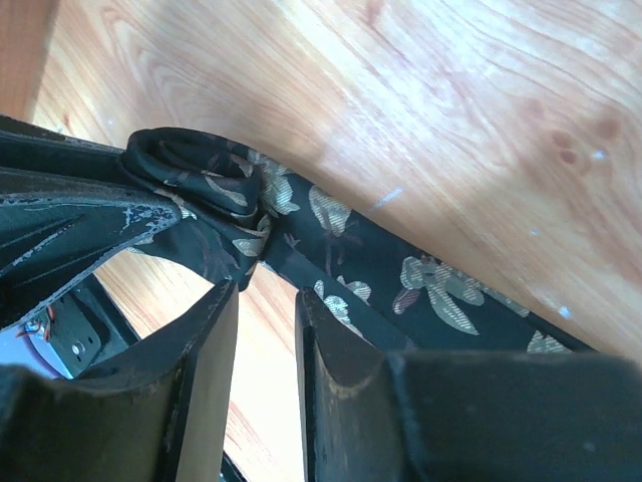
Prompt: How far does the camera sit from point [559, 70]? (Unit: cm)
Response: 13 centimeters

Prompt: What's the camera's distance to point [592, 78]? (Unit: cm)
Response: 12 centimeters

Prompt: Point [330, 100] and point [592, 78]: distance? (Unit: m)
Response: 0.08 meters

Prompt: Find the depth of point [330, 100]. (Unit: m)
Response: 0.16 meters

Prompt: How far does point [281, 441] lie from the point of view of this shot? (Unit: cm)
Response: 25 centimeters

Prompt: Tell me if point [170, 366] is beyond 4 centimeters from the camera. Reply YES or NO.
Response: YES

